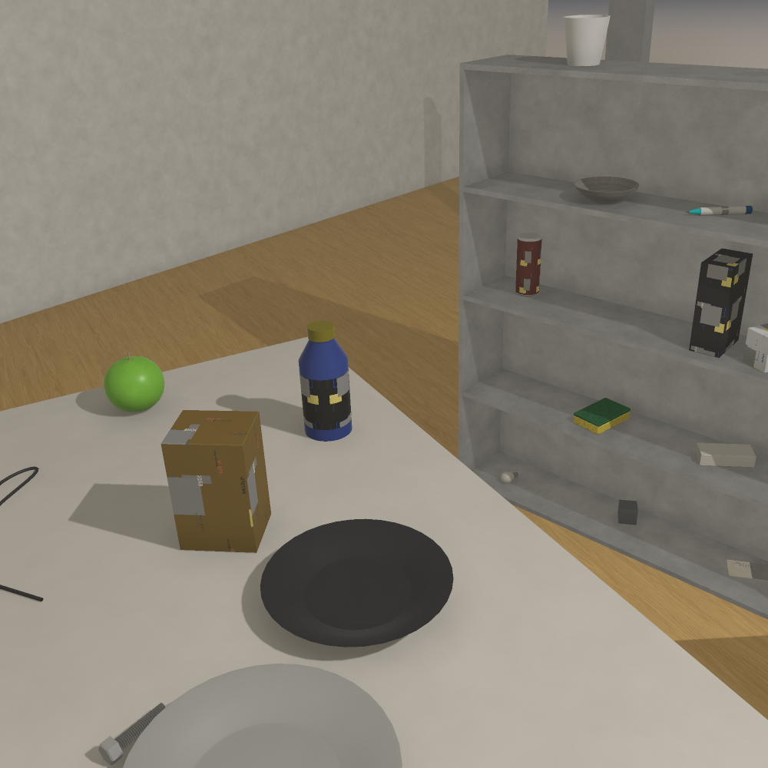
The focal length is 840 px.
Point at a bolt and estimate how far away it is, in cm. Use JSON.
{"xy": [126, 738], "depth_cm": 59.7}
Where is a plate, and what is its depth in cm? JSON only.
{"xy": [356, 583], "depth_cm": 74.6}
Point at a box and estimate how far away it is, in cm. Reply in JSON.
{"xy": [217, 480], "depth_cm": 76.1}
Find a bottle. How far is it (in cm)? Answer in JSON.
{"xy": [325, 385], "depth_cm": 93.9}
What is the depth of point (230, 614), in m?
0.723
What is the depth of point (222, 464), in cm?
75.2
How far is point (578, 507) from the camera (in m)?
2.020
